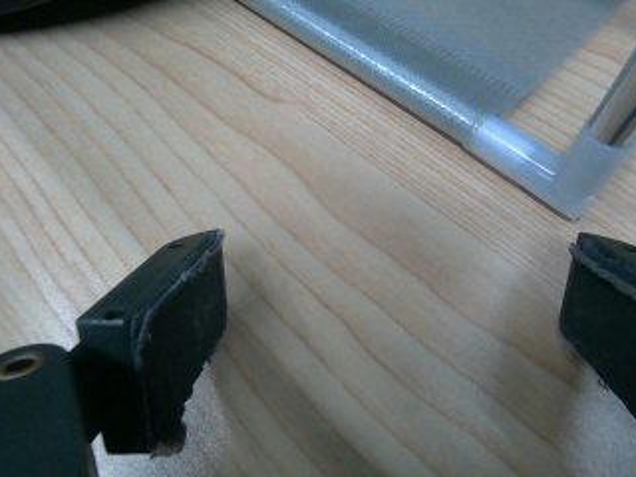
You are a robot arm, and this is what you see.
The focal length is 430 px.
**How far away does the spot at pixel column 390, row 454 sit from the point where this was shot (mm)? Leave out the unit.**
89

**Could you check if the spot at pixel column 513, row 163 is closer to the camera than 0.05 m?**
No.

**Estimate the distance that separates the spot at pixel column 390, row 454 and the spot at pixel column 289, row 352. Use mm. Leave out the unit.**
31

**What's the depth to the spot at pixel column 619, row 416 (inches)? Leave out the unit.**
3.5

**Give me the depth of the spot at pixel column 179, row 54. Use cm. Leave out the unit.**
15.0

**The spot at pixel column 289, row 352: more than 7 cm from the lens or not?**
Yes.

